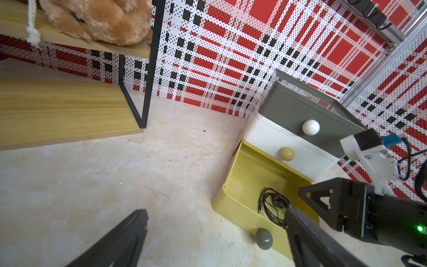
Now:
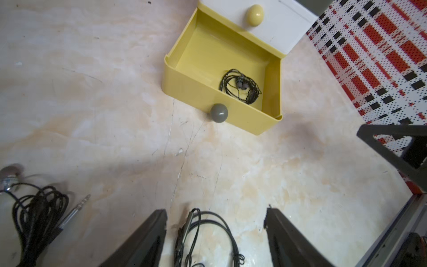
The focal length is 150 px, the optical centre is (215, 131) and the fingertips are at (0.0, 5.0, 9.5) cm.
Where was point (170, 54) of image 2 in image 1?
[226, 182]
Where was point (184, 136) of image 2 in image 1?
[230, 261]
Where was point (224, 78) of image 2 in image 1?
[262, 196]
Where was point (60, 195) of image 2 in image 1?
out of view
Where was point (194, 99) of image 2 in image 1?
[239, 220]
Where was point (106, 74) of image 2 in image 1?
[173, 191]
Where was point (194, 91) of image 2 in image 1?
[241, 214]
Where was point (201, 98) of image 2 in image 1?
[246, 220]
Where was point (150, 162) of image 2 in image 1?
out of view
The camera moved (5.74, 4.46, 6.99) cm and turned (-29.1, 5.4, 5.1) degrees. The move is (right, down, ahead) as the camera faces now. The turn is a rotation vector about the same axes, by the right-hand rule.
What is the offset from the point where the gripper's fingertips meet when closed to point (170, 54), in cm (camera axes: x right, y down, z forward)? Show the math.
Match in image 1: (226, 182)
Lens distortion: small, but non-square pixels can throw off triangulation
Depth by eye ~ 20.9 cm
Right of the camera ~ -6.3 cm
Down from the camera ~ -10.1 cm
From the fingertips = (right, down, depth) - fingertips = (-6.3, -10.1, 20.9) - (0.0, 5.0, 9.5) = (-6.3, -15.1, 11.4) cm
Between the fingers? no
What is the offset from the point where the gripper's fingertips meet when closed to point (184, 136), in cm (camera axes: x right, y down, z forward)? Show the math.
Match in image 1: (230, 261)
Lens distortion: small
With the camera's turn undone = (230, 261) rotated by (29.1, -5.4, -5.1) degrees = (220, 161)
Parallax in x = 220 - 184 = 36 px
Pixels from centre = 220 - 215 = 5 px
Depth = (focal length * move right - pixels from centre * move ahead) / parallax = (150 * 5.74 - 5 * 6.99) / 36 = (861 - 34.95) / 36 = 826.05 / 36 = 22.9 cm
Right of the camera ~ -4.8 cm
Down from the camera ~ 0.6 cm
From the fingertips = (right, down, depth) - fingertips = (-4.8, 0.6, 22.9) - (0.0, 5.0, 9.5) = (-4.8, -4.4, 13.4) cm
Between the fingers? no
